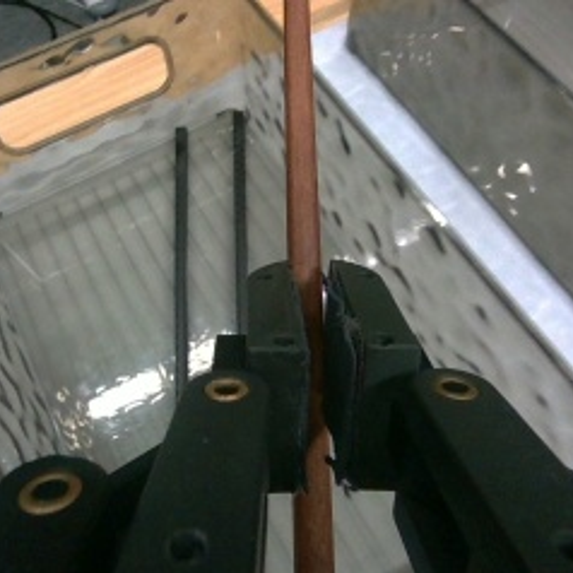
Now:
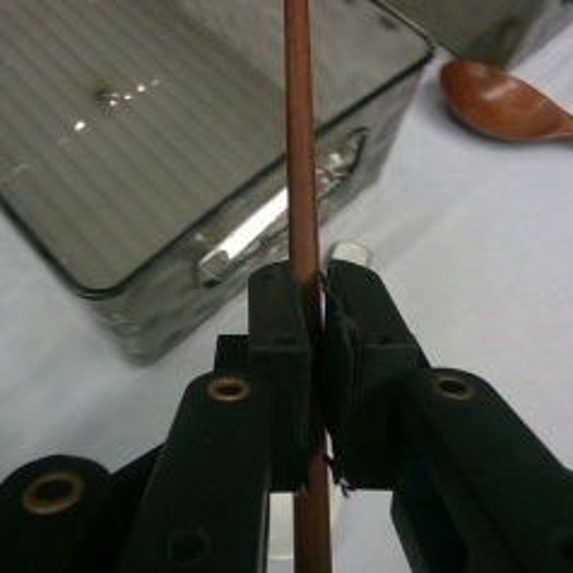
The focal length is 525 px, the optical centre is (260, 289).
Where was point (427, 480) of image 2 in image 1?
on the gripper
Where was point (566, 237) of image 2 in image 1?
out of view
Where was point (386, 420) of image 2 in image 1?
on the gripper
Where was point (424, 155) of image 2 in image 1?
out of view
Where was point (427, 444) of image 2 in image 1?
on the gripper
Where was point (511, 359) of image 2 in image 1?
out of view
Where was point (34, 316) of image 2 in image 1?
[558, 344]
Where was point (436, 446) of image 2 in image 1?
on the gripper
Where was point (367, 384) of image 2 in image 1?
on the gripper
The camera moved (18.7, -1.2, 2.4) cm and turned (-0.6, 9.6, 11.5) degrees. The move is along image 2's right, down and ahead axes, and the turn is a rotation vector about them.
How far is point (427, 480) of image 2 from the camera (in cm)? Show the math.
Match in image 1: it moves with the camera, so can't triangulate
Estimated depth ≈ 6.7 cm
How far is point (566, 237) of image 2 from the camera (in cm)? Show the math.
Match in image 1: out of view, so can't triangulate
Estimated depth ≈ 24.7 cm
